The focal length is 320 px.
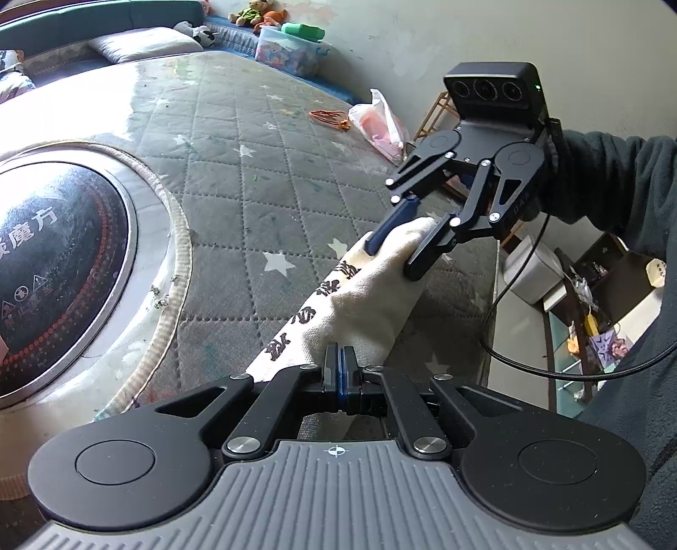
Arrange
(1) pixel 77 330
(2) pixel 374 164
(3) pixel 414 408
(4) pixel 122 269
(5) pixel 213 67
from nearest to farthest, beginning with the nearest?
(3) pixel 414 408 → (1) pixel 77 330 → (4) pixel 122 269 → (2) pixel 374 164 → (5) pixel 213 67

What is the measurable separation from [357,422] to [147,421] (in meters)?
0.13

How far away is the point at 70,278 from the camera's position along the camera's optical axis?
15.3 centimetres

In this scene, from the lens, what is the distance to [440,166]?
25.1cm

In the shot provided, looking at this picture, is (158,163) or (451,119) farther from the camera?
(451,119)

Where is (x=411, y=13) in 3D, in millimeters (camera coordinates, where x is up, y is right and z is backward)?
(1658, 464, -1422)

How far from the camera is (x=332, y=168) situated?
35.9 cm

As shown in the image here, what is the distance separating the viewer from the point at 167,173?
24.6cm

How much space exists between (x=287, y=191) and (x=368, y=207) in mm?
90

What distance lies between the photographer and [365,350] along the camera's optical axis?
0.626ft

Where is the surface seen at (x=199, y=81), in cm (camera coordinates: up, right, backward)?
(32.4, -22.8, -41.1)

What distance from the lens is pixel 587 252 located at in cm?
175.1

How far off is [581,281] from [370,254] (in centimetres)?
205.6

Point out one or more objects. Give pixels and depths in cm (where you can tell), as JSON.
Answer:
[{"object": "pink plastic bag", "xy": [381, 123], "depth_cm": 45.4}, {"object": "shopping bag", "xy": [360, 296], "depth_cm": 19.5}, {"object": "orange cord", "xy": [330, 116]}, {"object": "dark sleeve", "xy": [614, 182]}, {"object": "quilted cover", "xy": [296, 191], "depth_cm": 30.1}, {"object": "round dark plate", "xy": [55, 254]}]

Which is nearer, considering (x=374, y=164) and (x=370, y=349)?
(x=370, y=349)

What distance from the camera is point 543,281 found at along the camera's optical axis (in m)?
1.62

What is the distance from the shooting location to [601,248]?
162.5cm

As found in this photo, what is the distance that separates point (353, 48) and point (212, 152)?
1989 millimetres
